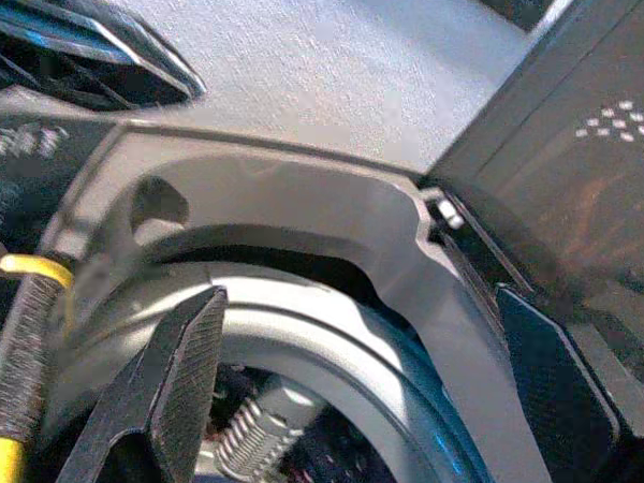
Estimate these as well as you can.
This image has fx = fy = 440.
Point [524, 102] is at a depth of 34.2cm.
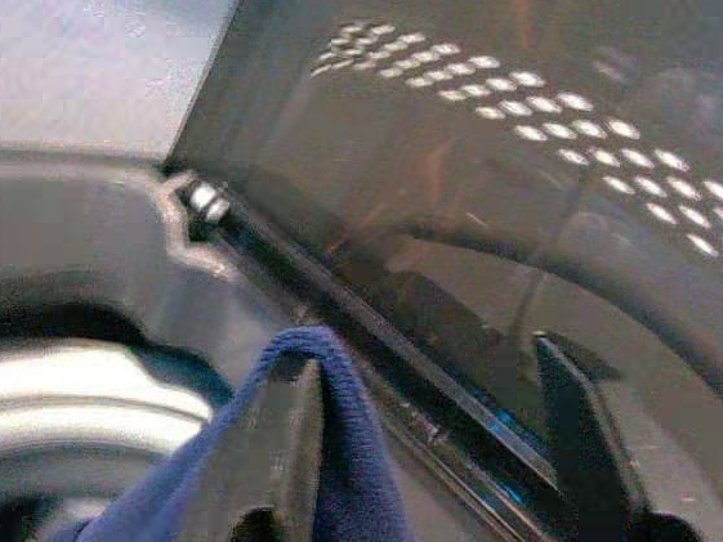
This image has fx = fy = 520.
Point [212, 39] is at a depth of 32.9cm.
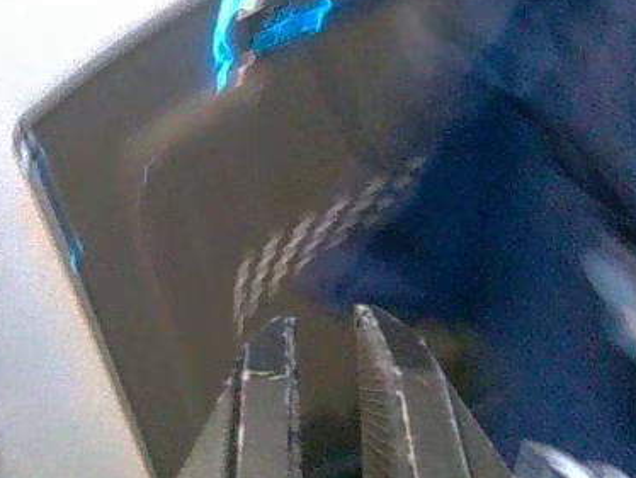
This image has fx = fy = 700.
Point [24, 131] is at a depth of 45.4cm.
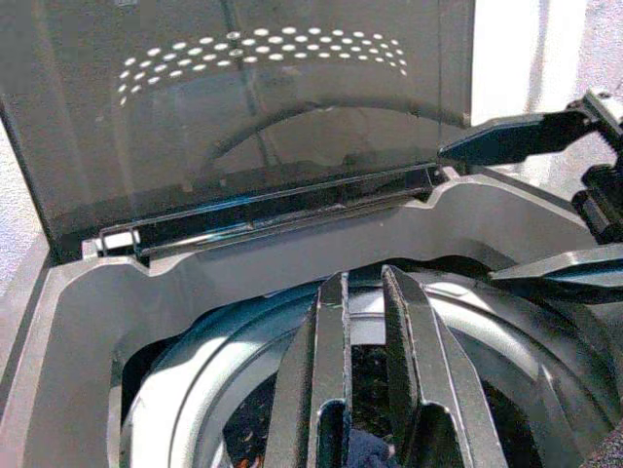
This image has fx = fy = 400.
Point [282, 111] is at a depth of 37.7cm.
